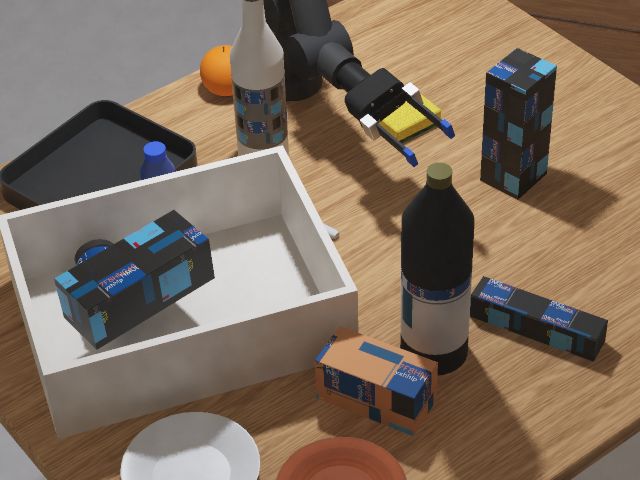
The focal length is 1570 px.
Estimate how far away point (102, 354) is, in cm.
190.3
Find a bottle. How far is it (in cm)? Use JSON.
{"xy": [437, 272], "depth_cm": 189.2}
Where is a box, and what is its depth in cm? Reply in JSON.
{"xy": [376, 380], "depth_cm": 192.3}
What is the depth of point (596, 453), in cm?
193.6
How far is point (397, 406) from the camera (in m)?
1.927
